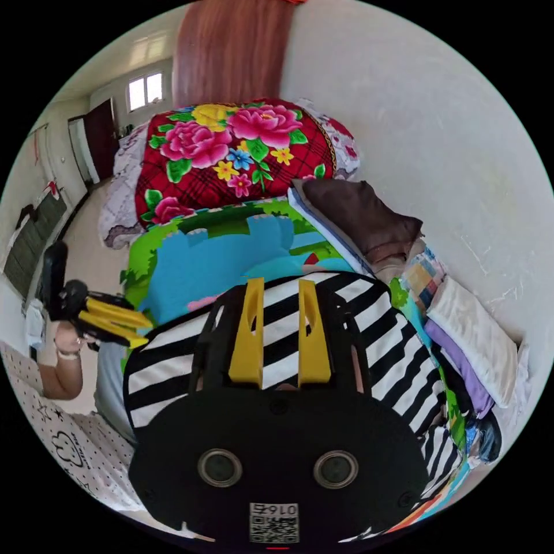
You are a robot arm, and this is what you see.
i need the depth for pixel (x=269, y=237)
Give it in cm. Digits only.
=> 45.0
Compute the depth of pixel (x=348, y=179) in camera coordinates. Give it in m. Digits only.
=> 0.673
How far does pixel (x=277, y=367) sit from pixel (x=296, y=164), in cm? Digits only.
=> 63.4
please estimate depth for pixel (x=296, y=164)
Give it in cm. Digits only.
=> 50.4
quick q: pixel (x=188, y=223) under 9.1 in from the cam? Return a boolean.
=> False
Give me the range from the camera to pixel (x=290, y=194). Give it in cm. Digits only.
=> 53.8
